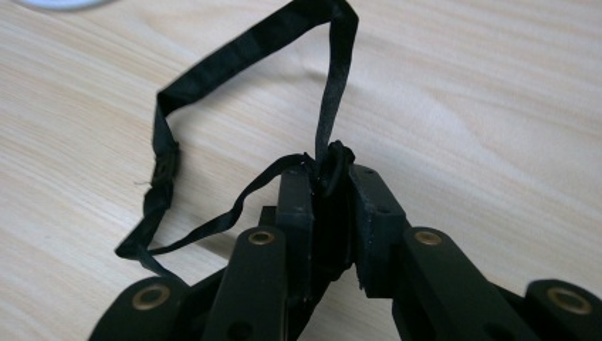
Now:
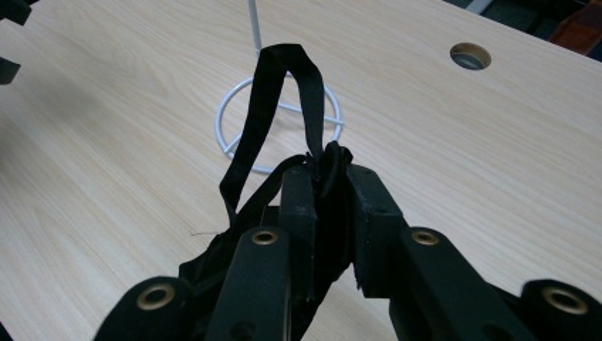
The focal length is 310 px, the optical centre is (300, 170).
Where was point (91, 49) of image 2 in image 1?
out of view
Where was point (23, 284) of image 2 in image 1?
out of view
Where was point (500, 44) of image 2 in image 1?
out of view
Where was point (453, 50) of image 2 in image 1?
out of view
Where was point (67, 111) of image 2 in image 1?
out of view
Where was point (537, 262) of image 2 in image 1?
[555, 23]
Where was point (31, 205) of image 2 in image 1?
out of view
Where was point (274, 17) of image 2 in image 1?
out of view
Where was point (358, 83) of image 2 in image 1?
out of view
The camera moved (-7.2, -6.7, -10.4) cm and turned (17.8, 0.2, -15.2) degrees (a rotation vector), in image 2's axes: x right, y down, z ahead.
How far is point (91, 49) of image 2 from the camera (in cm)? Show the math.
In image 1: out of view, so can't triangulate
Depth by eye ≈ 40.0 cm
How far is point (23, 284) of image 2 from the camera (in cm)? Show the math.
In image 1: out of view, so can't triangulate
Depth by eye ≈ 25.9 cm
